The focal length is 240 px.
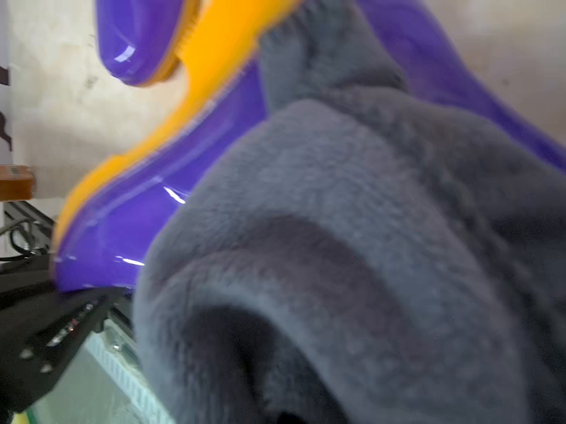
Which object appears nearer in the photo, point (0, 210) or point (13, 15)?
point (13, 15)

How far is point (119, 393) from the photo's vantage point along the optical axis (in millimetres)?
279

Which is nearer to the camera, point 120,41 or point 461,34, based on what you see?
point 461,34

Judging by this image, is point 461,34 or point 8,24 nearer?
point 461,34

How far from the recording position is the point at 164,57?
6.19 inches

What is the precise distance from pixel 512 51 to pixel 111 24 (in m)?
0.225

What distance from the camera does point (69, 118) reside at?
11.18 inches

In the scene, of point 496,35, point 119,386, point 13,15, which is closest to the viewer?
point 496,35

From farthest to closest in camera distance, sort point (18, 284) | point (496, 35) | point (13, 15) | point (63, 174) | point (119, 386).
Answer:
point (13, 15), point (63, 174), point (119, 386), point (18, 284), point (496, 35)

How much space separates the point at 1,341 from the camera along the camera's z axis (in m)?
0.109

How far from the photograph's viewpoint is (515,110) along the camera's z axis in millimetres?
107

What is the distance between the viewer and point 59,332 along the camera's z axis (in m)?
0.137

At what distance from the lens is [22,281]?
0.136m

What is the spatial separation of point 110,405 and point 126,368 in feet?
0.263

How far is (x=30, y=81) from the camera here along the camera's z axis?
34.0 cm

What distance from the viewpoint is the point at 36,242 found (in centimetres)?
33.6

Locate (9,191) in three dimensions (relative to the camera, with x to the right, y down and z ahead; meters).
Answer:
(-0.417, -0.028, 0.312)

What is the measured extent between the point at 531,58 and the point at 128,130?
0.937ft

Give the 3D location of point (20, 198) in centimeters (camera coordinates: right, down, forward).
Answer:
(-41.7, -2.0, 32.8)

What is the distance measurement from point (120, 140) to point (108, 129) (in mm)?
28

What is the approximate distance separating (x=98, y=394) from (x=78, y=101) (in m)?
0.369

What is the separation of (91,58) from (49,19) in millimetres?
140

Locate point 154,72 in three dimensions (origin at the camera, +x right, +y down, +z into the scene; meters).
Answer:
(-0.095, -0.096, 0.162)
